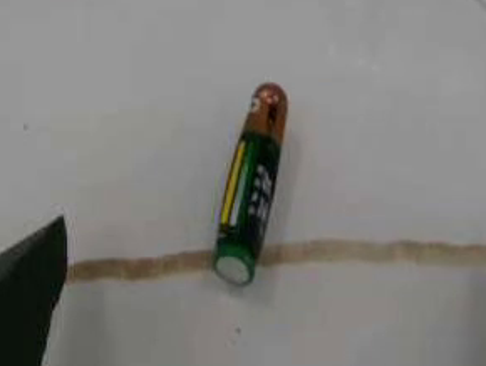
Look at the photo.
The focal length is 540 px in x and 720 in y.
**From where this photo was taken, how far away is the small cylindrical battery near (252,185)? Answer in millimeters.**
127

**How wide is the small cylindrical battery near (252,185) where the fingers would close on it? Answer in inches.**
0.5

